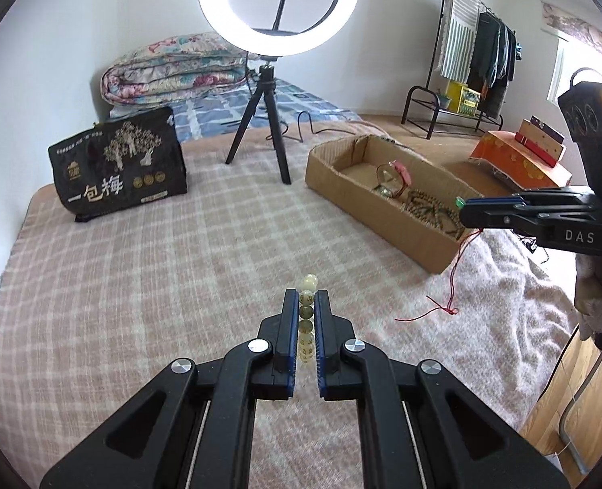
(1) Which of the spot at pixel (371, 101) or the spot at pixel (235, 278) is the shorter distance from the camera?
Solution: Out of the spot at pixel (371, 101) and the spot at pixel (235, 278), closest to the camera is the spot at pixel (235, 278).
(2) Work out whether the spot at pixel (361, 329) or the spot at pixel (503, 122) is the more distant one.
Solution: Between the spot at pixel (361, 329) and the spot at pixel (503, 122), the one lying at greater depth is the spot at pixel (503, 122).
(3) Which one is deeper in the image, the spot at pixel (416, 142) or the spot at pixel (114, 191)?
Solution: Of the spot at pixel (114, 191) and the spot at pixel (416, 142), the one sitting further away is the spot at pixel (416, 142).
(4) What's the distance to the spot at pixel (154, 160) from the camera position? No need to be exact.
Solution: In camera coordinates, the spot at pixel (154, 160) has a depth of 311mm.
